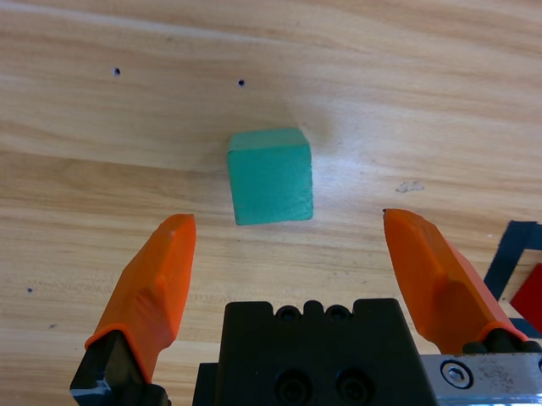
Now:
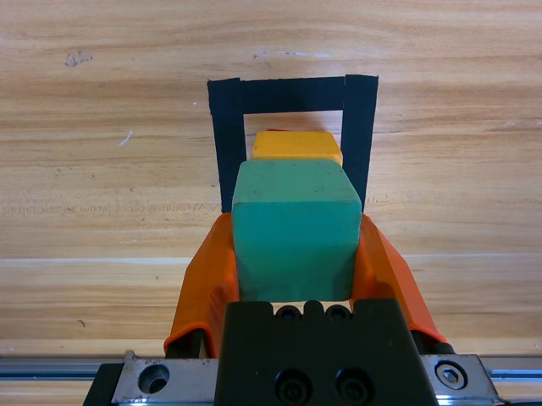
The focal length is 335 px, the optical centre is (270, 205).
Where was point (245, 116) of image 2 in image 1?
[525, 250]
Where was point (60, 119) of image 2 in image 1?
[363, 232]
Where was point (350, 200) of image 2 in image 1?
moved
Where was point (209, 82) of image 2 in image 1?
[511, 222]
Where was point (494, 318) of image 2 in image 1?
out of view
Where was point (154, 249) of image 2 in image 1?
hidden
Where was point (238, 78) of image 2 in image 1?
[536, 221]
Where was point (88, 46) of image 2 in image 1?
[425, 179]
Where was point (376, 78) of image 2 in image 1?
out of view
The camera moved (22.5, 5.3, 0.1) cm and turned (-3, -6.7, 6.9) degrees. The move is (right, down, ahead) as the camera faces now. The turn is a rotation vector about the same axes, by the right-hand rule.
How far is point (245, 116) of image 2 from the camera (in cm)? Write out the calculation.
Same point in image 1: (525, 250)
Lens distortion: small
Without the rotation = (525, 250) rotated by (3, 6.7, -6.9) degrees = (595, 200)
Disparity in x = 595 - 245 = 350 px
Pixels from centre = 595 - 270 = 325 px
Depth = (focal length * move right - pixels from centre * move ahead) / disparity = (335 * 22.5 - 325 * 0.1) / 350 = (7537.5 - 32.5) / 350 = 7505 / 350 = 21.4 cm
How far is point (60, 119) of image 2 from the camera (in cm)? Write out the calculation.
Same point in image 1: (363, 232)
Lens distortion: small
Without the rotation = (363, 232) rotated by (3, 6.7, -6.9) degrees = (408, 201)
Disparity in x = 408 - 60 = 348 px
Pixels from centre = 408 - 270 = 138 px
Depth = (focal length * move right - pixels from centre * move ahead) / disparity = (335 * 22.5 - 138 * 0.1) / 348 = (7537.5 - 13.8) / 348 = 7523.7 / 348 = 21.6 cm
